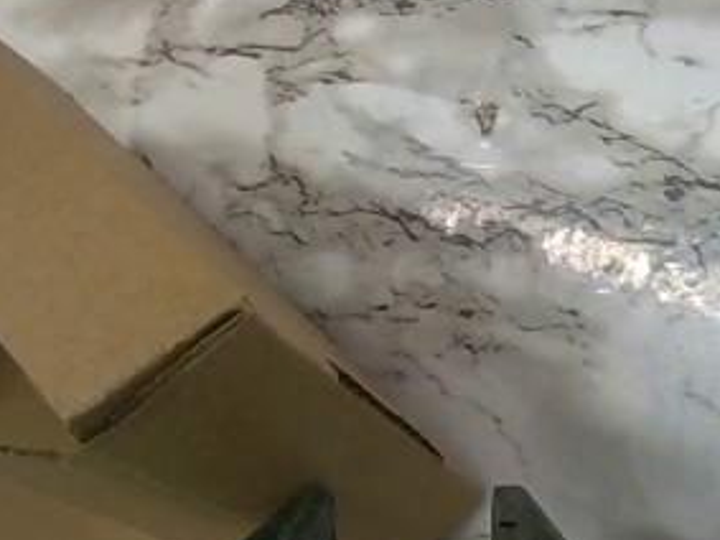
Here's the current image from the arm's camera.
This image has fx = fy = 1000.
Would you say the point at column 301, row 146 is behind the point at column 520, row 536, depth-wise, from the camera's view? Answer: Yes
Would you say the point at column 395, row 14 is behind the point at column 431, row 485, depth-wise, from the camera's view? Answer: Yes
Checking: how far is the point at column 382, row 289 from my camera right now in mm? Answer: 204
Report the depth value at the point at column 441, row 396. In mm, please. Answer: 191
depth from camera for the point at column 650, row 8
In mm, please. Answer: 181
